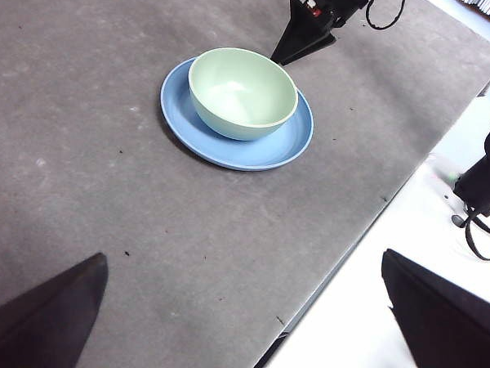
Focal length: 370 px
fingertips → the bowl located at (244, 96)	41.5 cm
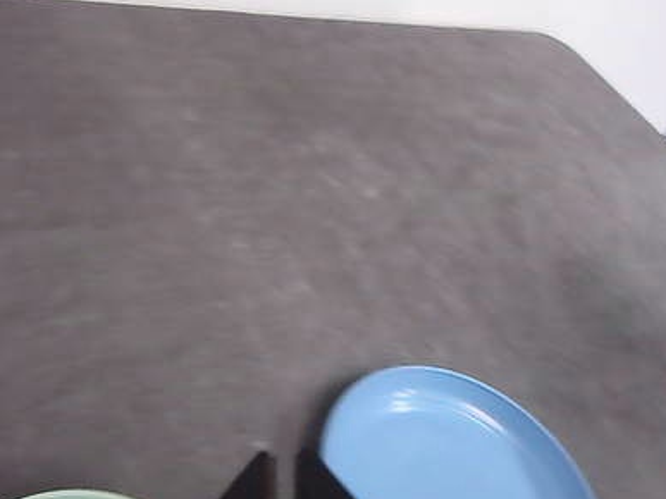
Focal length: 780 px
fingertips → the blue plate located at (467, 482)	43.8 cm
